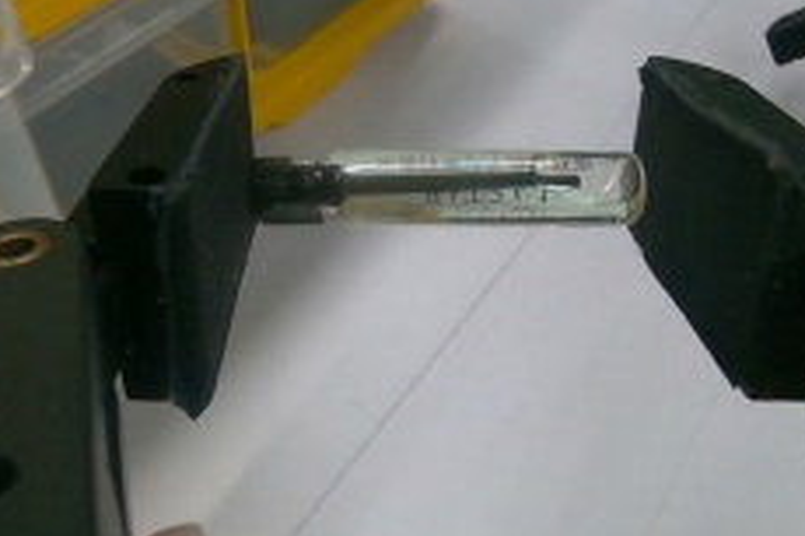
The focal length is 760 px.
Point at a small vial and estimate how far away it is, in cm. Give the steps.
Position in the image: (376, 187)
Edges: (285, 187), (642, 187)
Apparent span = 642 - 285 = 357 px
Actual span: about 4.4 cm
Depth = focal length * actual span / apparent span = 760 * 4.4 / 357 = 9.4 cm
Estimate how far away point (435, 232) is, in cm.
32.3
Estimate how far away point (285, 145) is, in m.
0.35
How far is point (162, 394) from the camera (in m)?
0.08
